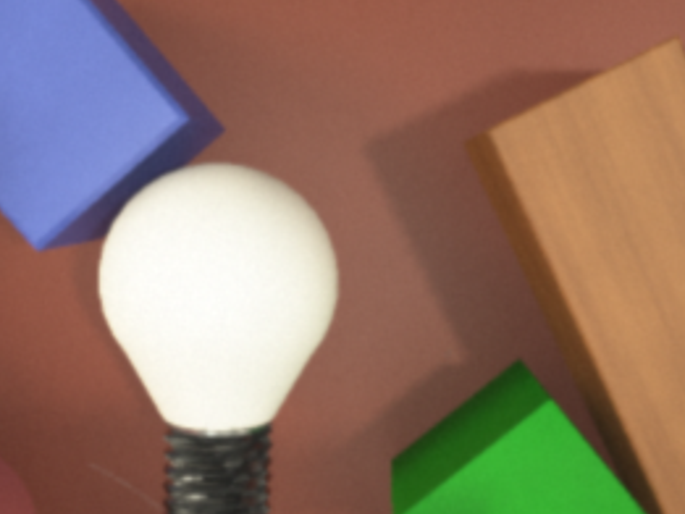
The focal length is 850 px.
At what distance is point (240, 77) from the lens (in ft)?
0.73

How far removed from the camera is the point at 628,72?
165mm

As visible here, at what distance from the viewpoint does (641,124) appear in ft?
0.54

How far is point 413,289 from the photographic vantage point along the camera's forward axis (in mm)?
225

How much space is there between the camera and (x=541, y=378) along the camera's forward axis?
22.5 cm

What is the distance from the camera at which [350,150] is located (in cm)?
22.3

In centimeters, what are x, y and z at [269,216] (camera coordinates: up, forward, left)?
(0.8, 18.1, 1.5)

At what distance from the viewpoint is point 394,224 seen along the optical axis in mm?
224

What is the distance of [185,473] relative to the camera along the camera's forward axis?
0.20 meters

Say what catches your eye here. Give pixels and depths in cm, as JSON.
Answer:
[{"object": "bulb", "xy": [219, 326], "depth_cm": 17.5}, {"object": "cube", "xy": [59, 103], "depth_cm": 18.2}, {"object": "block", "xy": [520, 512], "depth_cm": 18.3}]
